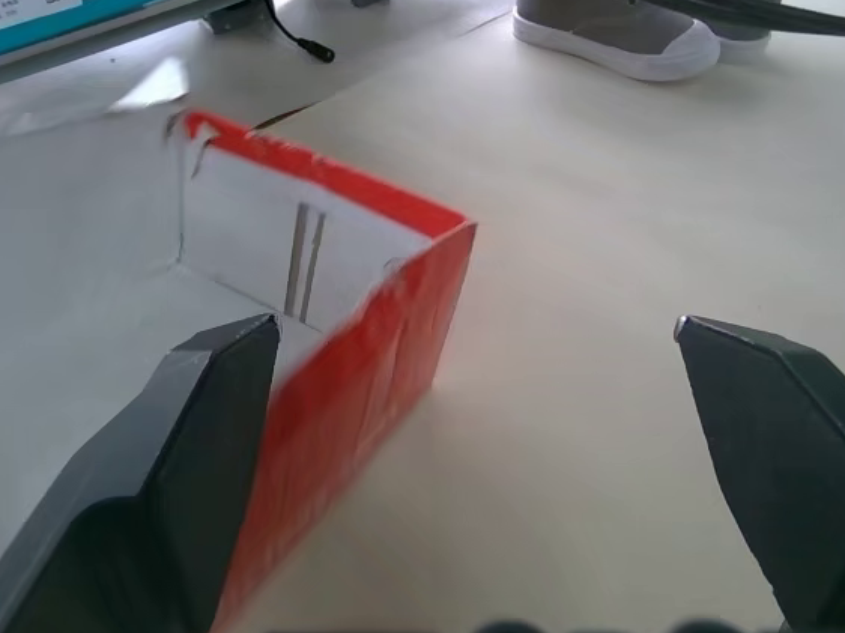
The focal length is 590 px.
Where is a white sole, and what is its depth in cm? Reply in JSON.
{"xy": [653, 68], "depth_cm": 44.4}
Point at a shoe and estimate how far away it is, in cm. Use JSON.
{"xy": [570, 12], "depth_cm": 46.0}
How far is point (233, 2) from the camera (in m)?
0.46
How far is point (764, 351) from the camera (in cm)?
7.9
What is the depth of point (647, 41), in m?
0.44
